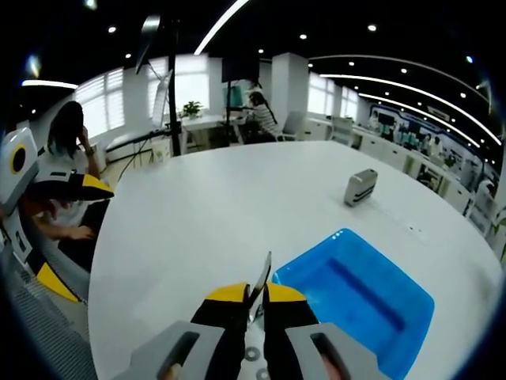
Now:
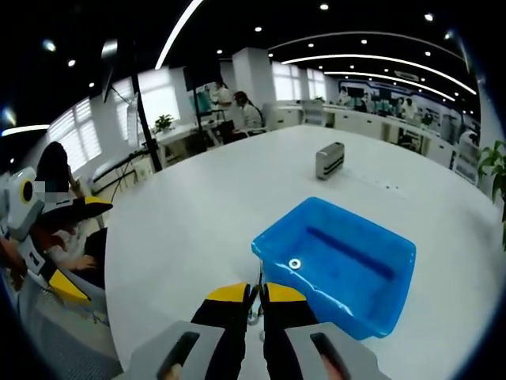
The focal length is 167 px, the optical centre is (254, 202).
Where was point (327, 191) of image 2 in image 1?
[355, 222]
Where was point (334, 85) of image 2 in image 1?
[366, 108]
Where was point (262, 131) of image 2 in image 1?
[291, 138]
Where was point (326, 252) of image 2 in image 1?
[345, 292]
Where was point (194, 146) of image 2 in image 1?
[218, 139]
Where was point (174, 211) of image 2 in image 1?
[184, 205]
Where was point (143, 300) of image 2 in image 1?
[128, 300]
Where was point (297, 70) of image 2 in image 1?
[333, 85]
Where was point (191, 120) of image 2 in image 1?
[220, 112]
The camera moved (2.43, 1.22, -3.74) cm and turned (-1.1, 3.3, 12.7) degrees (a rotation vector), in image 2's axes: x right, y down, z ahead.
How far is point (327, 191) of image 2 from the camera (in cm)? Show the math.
In image 1: (355, 222)
Lens distortion: too large to triangulate
Depth by eye ≈ 32.7 cm
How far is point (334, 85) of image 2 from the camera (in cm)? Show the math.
In image 1: (366, 108)
Lens distortion: too large to triangulate
Depth by eye ≈ 509.7 cm
